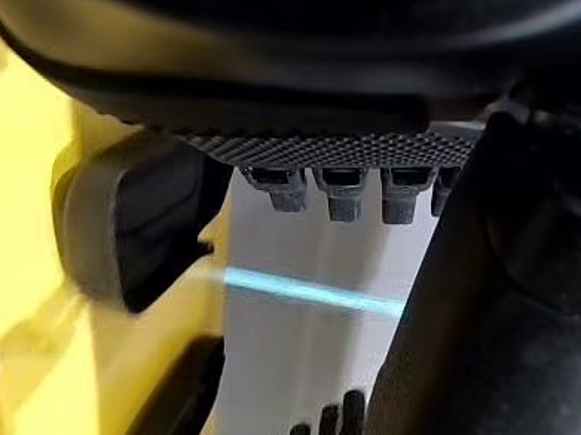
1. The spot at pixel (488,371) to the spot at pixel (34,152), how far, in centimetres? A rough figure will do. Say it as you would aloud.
Thirty-two centimetres
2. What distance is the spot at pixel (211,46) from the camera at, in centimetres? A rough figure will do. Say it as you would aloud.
Seven centimetres
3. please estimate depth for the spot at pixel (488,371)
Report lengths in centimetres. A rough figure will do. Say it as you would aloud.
Seven centimetres
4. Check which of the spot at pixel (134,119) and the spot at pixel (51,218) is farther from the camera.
The spot at pixel (51,218)
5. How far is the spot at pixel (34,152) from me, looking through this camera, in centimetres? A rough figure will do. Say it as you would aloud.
Thirty-two centimetres
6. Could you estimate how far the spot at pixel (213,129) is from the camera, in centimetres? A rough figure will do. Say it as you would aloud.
Eight centimetres
